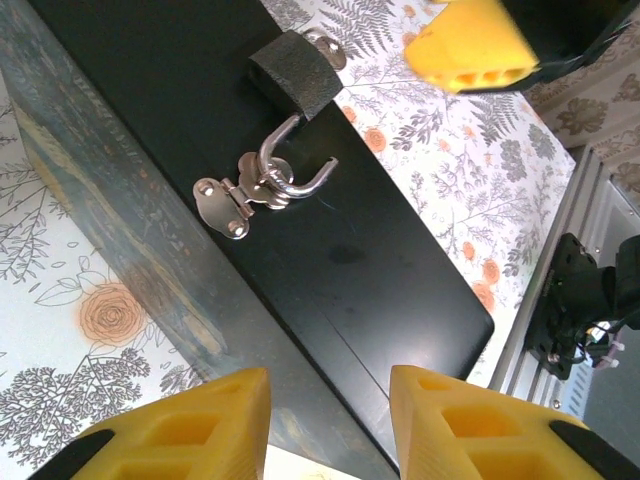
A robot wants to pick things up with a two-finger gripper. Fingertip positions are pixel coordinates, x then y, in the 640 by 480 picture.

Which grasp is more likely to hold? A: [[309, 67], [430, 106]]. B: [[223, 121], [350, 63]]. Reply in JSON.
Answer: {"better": "B", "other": "finger_hits_object"}

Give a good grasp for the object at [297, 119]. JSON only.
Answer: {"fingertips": [[228, 41], [339, 134]]}

